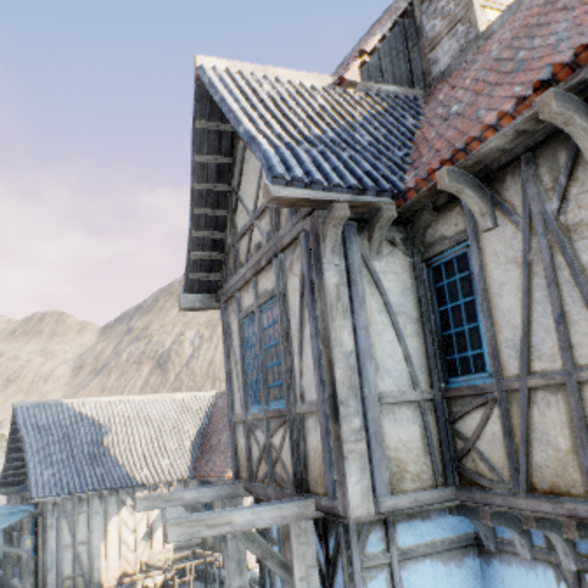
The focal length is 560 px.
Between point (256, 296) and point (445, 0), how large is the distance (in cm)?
565

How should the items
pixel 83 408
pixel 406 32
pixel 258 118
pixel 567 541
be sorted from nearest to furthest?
pixel 567 541
pixel 258 118
pixel 406 32
pixel 83 408

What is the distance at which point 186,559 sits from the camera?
61.0 feet

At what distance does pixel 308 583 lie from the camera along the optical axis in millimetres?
5503

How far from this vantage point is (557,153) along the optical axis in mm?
4349

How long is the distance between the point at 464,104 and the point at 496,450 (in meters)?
3.73

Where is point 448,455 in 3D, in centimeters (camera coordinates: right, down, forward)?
(154, 160, 554)

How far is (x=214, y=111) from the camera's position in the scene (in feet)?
27.3

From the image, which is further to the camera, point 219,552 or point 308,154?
point 219,552

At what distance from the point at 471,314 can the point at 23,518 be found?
17011mm

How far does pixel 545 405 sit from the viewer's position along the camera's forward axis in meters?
4.48

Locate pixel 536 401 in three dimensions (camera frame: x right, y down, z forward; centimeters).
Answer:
(198, 88, 456)

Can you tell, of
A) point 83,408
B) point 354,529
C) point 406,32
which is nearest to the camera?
point 354,529

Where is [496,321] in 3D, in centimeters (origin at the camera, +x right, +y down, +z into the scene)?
(180, 24, 498)

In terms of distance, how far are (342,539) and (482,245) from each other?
3210 mm

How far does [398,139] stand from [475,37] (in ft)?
7.72

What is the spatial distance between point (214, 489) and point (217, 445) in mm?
12559

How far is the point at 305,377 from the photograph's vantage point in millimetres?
6056

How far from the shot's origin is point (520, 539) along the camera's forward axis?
5370 mm

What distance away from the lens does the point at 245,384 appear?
807cm

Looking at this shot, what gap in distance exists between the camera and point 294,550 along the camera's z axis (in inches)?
218

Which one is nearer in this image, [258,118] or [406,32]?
[258,118]

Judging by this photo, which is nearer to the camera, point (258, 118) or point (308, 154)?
point (308, 154)
